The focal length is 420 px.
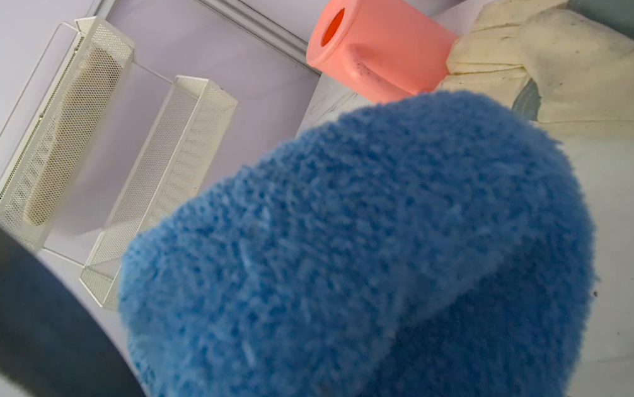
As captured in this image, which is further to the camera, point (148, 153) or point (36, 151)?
point (148, 153)

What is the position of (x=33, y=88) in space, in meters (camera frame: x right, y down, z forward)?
(-0.457, -0.164, 0.598)

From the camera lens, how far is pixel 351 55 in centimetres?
37.1

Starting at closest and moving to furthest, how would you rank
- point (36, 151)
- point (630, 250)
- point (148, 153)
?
1. point (630, 250)
2. point (36, 151)
3. point (148, 153)

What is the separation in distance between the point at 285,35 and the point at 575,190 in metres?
0.73

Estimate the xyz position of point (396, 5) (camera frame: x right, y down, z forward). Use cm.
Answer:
(7.0, -16.6, 39.3)

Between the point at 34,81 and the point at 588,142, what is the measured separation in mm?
702

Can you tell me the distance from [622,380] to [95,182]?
0.66 m

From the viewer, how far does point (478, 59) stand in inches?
14.66

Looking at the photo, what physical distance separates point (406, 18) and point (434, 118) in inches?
14.05

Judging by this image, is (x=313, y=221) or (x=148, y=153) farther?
(x=148, y=153)

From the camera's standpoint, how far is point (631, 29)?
0.27 metres

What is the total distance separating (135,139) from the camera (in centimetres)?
66.7

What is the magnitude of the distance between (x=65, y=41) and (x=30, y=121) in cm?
13.4

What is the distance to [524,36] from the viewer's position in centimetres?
32.3

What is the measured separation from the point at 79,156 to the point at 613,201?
56.6cm

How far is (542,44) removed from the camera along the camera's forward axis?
30.9 centimetres

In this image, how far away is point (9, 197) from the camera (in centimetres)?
48.3

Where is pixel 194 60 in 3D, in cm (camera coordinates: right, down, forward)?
(-22.0, -22.9, 70.9)

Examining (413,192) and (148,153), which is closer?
(413,192)

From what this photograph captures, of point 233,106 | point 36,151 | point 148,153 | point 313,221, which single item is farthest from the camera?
point 148,153

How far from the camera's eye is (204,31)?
0.71m

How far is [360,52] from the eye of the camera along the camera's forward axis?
38.2 centimetres
